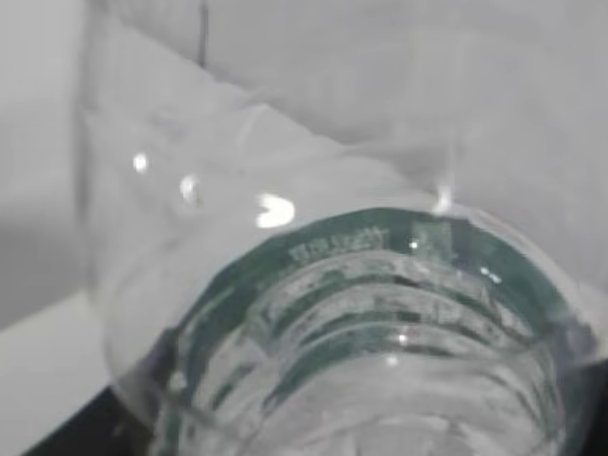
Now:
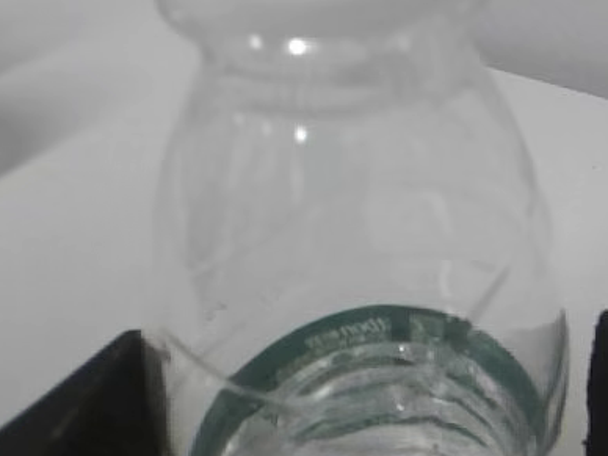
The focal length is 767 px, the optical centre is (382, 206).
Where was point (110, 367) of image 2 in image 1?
on the gripper
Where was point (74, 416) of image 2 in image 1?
on the gripper
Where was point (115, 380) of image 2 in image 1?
on the gripper
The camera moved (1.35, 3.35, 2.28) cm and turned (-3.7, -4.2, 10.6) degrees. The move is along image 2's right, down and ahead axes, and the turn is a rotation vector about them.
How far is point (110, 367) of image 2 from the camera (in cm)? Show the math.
In image 1: it moves with the camera, so can't triangulate
Depth ≈ 10.2 cm
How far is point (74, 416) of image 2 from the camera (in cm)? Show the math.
In image 1: it moves with the camera, so can't triangulate
Depth ≈ 9.0 cm
